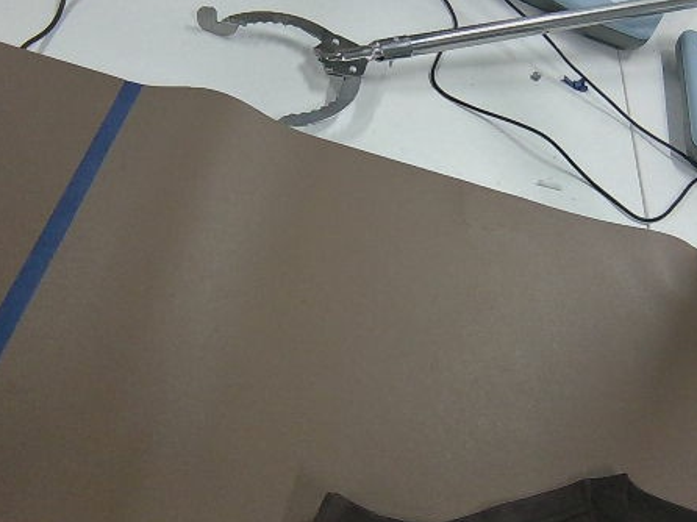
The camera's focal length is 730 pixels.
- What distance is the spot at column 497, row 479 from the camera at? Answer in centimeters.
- It's roughly 32.9 cm from the lens.
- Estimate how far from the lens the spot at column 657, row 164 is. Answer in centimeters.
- Approximately 67.7 cm.
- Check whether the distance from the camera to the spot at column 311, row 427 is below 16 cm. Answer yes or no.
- No
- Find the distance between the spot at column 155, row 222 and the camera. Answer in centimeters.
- 36.5 cm from the camera.
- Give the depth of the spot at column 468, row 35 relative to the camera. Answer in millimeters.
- About 665 mm.
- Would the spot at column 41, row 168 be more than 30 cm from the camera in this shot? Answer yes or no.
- Yes
